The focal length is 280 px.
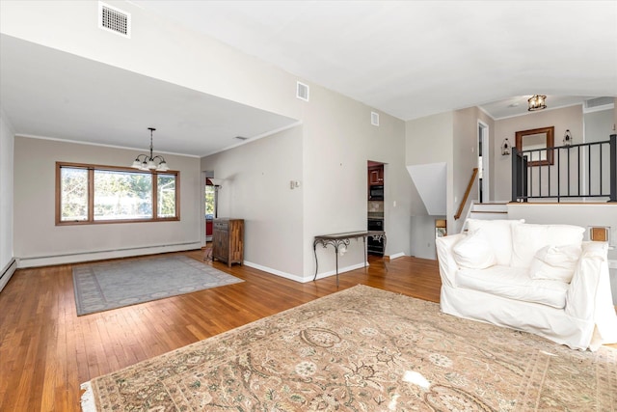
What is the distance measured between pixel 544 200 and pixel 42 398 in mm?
8837

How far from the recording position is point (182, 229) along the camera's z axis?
7457 mm

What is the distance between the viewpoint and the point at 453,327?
107 inches

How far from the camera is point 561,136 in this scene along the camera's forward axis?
6605mm

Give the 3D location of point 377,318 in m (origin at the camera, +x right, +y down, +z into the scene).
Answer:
(0.74, 1.21, 2.95)

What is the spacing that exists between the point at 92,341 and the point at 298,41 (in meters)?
3.81

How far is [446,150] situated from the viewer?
5.75 m

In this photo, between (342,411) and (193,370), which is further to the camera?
(193,370)

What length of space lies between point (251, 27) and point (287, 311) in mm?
3240

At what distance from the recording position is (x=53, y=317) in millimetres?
3059

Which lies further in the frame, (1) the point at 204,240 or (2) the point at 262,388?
(1) the point at 204,240

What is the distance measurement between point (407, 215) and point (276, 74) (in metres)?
4.40

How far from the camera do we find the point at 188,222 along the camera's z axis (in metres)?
7.56

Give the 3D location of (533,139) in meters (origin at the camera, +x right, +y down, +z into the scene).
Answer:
(5.77, -1.70, 7.07)

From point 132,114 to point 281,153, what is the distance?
7.62 feet

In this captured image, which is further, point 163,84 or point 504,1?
point 163,84

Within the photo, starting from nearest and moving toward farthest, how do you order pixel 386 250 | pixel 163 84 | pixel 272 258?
pixel 163 84 → pixel 272 258 → pixel 386 250

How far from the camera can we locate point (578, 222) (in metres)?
3.73

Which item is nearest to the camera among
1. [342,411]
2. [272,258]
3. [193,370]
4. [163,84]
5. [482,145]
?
[342,411]

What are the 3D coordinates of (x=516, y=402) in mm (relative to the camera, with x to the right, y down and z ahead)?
(1268, 1200, 1685)

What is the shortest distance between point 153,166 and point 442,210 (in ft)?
20.6

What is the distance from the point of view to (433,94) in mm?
4848

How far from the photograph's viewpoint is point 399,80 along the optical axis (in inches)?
171
